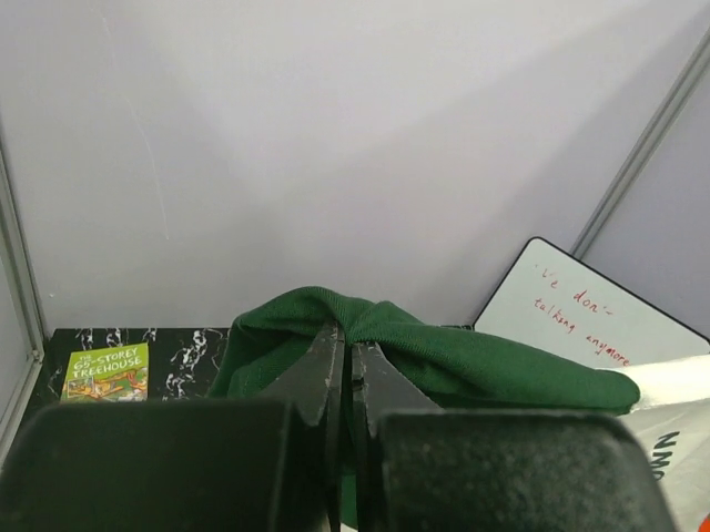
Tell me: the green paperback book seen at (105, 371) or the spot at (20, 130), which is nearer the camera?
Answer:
That's the spot at (20, 130).
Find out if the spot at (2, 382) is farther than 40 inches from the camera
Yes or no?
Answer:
No
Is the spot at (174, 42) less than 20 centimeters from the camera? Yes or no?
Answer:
No
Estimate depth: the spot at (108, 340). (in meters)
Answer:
Roughly 0.858 meters from the viewpoint.
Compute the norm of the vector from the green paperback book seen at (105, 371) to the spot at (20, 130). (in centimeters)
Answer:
Looks like 41.7 centimeters.
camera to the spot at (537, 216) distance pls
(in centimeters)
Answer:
About 100.5 centimeters.
